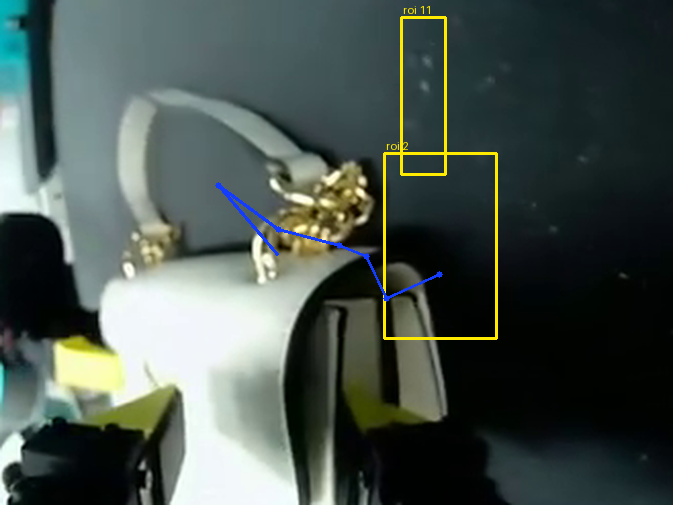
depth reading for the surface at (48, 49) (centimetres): 97.6
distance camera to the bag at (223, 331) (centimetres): 10.9
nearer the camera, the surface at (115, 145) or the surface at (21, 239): surface at (21, 239)
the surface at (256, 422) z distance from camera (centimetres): 10.3
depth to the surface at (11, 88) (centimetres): 111.6
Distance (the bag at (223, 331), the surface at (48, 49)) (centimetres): 133.9
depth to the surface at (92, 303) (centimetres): 53.6
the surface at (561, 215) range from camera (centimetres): 8.3
